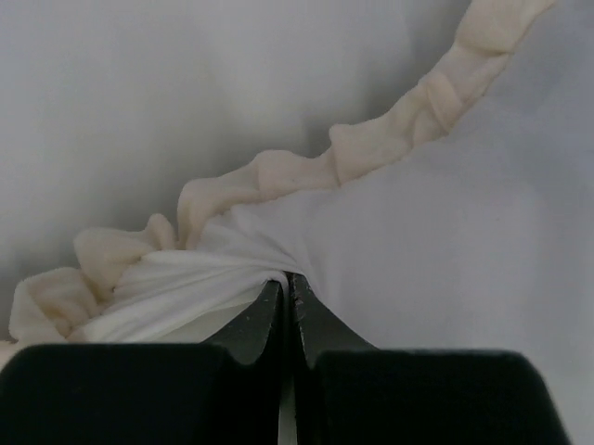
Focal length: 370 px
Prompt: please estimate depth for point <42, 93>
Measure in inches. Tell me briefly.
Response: The camera depth at point <42, 93> is 10.9 inches.

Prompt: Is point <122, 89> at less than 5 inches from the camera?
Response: no

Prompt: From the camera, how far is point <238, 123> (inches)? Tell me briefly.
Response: The z-distance from the camera to point <238, 123> is 10.8 inches.

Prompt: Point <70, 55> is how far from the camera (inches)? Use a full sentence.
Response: The distance between the camera and point <70, 55> comes out to 10.7 inches.

